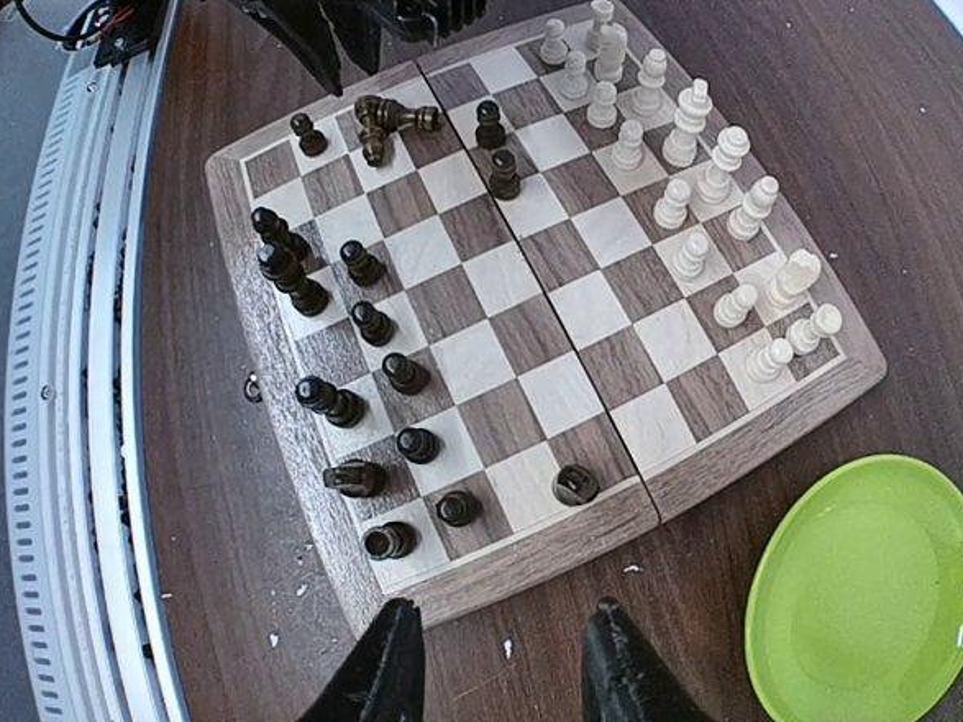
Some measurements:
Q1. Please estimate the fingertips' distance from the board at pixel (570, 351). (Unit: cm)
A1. ~16.3 cm.

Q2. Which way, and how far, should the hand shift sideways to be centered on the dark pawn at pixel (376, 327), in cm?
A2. Left by 5.3 cm.

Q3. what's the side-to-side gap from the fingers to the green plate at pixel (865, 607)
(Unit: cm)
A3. Right by 18.6 cm.

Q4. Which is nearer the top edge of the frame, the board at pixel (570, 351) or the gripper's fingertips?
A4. The board at pixel (570, 351).

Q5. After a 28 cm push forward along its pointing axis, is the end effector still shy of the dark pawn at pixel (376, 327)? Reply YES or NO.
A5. NO.

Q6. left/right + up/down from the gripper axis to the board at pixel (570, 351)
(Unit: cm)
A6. Right by 3.2 cm, down by 2.3 cm.

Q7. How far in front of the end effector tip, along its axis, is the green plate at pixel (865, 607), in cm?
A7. ~7.5 cm.

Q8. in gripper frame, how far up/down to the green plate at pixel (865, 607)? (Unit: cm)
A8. Down by 12.9 cm.

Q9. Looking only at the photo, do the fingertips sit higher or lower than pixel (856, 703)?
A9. Higher.

